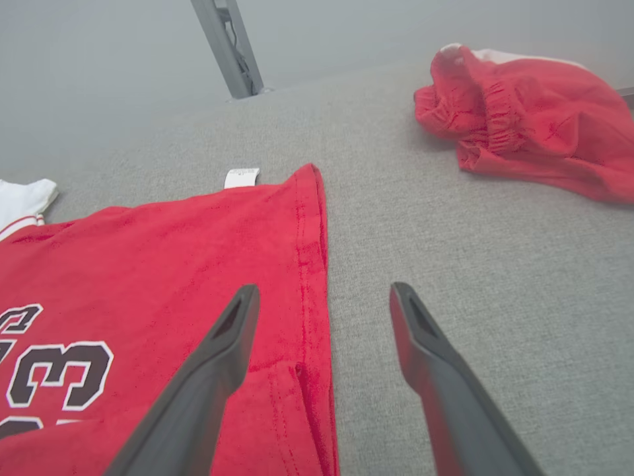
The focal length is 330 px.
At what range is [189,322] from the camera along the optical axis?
0.208 meters

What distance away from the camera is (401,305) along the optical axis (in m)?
0.093

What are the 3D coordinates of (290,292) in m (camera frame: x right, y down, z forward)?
(-0.016, 0.035, 0.206)

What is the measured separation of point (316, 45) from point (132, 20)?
1.078 ft

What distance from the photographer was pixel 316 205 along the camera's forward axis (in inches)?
9.66

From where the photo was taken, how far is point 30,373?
0.211 m

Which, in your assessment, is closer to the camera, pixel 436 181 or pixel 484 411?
pixel 484 411

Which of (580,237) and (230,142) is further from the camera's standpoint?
(230,142)

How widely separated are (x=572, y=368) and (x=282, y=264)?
0.558 feet

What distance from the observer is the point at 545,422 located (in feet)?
0.489

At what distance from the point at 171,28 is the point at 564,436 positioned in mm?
736

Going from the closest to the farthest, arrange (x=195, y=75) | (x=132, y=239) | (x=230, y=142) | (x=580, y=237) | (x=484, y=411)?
(x=484, y=411)
(x=580, y=237)
(x=132, y=239)
(x=230, y=142)
(x=195, y=75)

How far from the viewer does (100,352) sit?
20.9cm

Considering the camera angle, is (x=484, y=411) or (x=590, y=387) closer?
(x=484, y=411)

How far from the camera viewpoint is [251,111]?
38.3 cm

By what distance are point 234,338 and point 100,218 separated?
269mm

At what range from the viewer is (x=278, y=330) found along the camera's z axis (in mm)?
194

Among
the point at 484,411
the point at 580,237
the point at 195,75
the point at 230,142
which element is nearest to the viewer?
the point at 484,411

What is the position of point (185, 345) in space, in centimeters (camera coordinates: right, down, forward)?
(-8.0, 6.6, 19.9)

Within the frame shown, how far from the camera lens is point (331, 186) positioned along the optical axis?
263 millimetres

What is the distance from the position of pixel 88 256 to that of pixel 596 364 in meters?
0.348

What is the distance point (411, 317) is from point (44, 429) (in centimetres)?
23.3

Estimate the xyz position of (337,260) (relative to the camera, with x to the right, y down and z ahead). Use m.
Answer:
(0.014, 0.016, 0.219)
